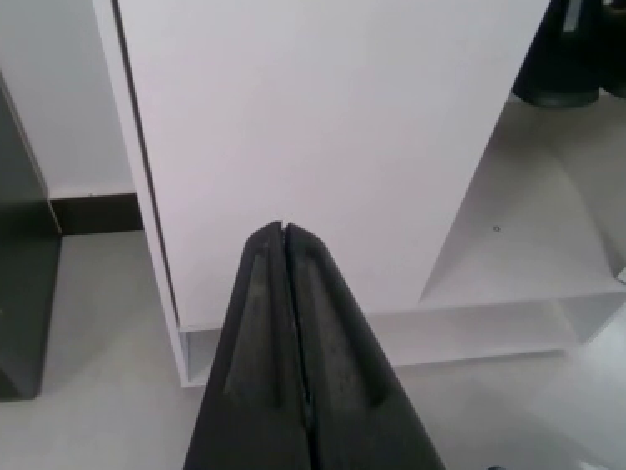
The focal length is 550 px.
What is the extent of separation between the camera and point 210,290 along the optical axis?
1.566 ft

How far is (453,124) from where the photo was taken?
394 mm

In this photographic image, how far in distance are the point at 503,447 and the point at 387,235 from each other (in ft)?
1.065

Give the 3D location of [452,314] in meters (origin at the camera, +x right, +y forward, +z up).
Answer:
(0.166, 0.694, -0.098)

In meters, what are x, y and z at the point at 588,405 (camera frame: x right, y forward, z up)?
(0.319, 0.677, -0.201)

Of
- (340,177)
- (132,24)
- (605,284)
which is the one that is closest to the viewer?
(132,24)

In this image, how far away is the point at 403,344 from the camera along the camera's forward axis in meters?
0.665

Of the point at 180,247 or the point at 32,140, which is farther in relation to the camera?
the point at 32,140

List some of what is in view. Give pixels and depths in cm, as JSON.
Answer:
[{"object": "closed door", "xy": [325, 109], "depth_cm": 36.0}]

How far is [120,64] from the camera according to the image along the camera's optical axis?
0.304m

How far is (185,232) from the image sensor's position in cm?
41.7

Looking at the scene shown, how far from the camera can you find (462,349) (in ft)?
2.211

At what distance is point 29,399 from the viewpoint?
1.874 feet

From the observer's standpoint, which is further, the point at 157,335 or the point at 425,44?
the point at 157,335

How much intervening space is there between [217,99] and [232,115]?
0.053 ft

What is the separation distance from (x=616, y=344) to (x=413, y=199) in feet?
1.465

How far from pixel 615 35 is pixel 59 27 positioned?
0.505 metres

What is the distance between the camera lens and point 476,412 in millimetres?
654
